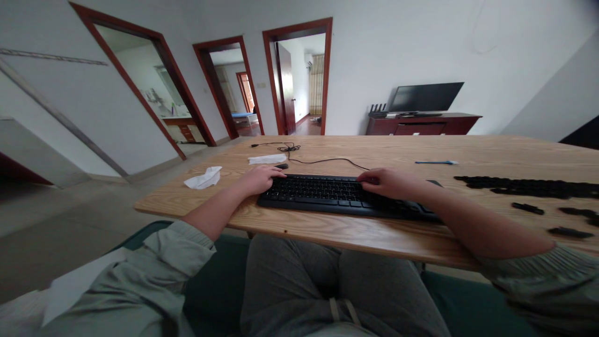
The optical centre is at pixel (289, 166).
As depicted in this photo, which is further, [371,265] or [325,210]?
[371,265]

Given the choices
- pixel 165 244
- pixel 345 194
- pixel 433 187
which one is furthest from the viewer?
pixel 345 194

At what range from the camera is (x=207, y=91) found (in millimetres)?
2452

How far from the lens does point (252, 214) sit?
0.320 metres

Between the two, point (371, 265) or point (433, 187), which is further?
point (371, 265)

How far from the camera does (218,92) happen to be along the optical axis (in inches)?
105.47

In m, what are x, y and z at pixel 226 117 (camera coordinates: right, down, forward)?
(-1.274, -1.294, 2.903)

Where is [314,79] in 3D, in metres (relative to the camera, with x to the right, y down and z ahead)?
(0.872, -4.065, 5.096)

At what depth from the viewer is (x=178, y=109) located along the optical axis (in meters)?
3.068

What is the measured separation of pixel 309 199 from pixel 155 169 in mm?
2379

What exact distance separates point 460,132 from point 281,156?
2673 millimetres

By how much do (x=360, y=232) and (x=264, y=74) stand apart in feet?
9.345

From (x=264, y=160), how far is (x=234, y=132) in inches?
120.05

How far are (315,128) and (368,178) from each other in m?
4.481

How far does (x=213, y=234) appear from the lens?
262 millimetres

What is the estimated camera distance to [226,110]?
285.0cm

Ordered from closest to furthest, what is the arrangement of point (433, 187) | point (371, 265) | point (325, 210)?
point (433, 187) → point (325, 210) → point (371, 265)

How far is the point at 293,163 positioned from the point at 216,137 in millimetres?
2967

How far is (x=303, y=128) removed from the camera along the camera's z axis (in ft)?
17.015

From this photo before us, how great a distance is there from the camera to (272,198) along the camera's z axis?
0.346 meters

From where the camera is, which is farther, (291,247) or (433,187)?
(291,247)

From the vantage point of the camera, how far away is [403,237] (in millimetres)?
248

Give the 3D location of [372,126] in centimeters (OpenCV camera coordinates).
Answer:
(119.0, -76.9, 209.6)
